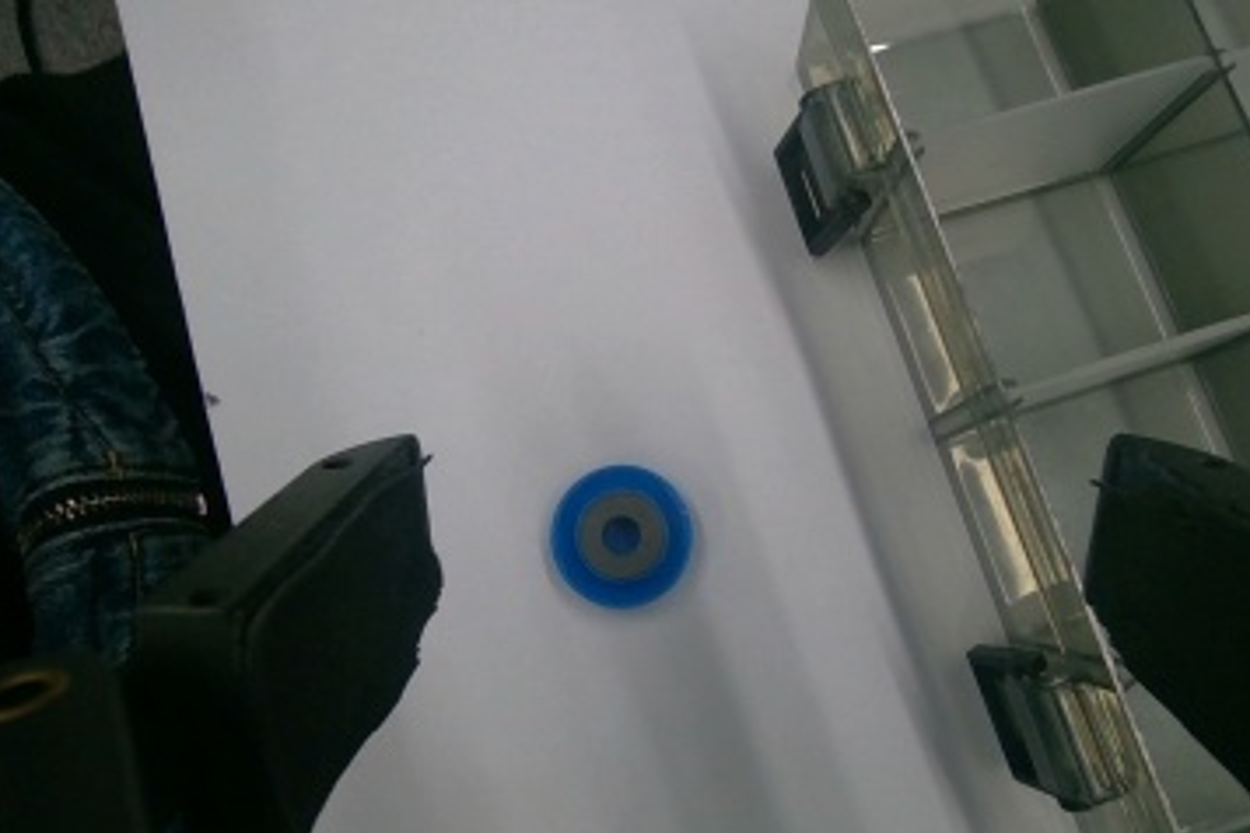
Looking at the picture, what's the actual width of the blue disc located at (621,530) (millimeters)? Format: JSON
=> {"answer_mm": 29}
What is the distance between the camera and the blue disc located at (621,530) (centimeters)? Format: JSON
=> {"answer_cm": 16}
